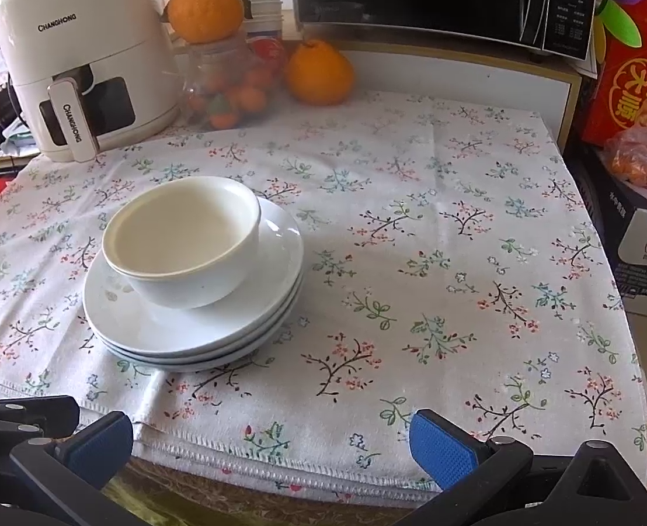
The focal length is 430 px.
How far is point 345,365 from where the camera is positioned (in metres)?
0.299

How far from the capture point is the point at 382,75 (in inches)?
25.99

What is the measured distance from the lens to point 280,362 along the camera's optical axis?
29.9cm

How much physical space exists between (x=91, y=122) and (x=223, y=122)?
0.183 meters

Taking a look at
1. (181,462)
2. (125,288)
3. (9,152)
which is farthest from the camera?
(9,152)

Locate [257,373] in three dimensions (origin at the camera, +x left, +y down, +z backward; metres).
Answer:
(0.045, 0.076, -0.292)

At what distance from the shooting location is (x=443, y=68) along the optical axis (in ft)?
2.082

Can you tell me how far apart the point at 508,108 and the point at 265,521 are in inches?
25.84

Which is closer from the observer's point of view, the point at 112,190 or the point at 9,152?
the point at 112,190

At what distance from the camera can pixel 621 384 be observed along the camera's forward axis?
280 millimetres

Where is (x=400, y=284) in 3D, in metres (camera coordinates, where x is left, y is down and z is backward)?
(-0.064, 0.017, -0.357)

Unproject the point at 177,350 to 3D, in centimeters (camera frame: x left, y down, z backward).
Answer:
(8.9, 5.3, -25.2)

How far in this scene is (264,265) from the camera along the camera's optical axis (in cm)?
31.3

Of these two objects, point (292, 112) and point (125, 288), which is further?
point (292, 112)

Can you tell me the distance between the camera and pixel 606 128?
71.5 centimetres

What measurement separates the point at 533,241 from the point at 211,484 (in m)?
0.362

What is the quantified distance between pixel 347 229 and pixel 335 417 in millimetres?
192

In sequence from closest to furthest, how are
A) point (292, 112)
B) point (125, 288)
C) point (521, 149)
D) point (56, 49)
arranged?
point (125, 288) → point (56, 49) → point (521, 149) → point (292, 112)

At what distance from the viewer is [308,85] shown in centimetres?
58.7

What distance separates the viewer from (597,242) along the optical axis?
0.394m

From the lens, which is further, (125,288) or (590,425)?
(125,288)

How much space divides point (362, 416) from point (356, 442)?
1.9cm

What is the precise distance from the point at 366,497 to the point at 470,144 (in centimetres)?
45.8
